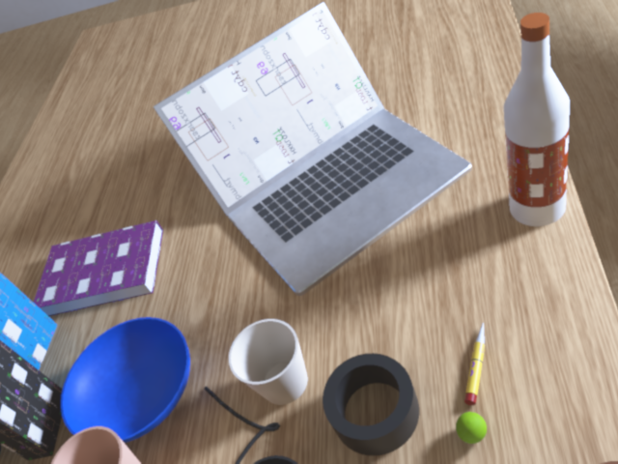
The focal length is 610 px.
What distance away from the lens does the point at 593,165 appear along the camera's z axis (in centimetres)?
168.9

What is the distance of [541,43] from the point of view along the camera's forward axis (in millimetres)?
656

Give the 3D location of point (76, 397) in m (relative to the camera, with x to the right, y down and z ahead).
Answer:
(-0.320, 0.228, 0.842)

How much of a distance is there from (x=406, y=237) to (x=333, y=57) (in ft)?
1.195

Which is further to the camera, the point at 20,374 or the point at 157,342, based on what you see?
the point at 157,342

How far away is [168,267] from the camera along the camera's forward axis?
1001 millimetres

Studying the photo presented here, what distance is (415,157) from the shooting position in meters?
0.987

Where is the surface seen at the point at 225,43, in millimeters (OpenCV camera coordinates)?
(-197, -444, 1437)

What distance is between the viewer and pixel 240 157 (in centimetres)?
102.4

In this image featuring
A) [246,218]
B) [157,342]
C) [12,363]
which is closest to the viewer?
[12,363]

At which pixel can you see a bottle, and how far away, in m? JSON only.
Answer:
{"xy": [536, 130], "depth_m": 0.717}

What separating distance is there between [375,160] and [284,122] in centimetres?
17.1

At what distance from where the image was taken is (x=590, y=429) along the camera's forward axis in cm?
65.1

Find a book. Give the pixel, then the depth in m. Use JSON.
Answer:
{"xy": [100, 269], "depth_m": 1.005}

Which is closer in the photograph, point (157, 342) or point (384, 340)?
point (384, 340)

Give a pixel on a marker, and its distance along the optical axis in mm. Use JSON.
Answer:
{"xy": [475, 369], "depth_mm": 719}

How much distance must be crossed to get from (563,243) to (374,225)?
10.55 inches

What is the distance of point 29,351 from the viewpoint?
36.28 inches

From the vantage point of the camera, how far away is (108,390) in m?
0.866

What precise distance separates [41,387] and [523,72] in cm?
74.5
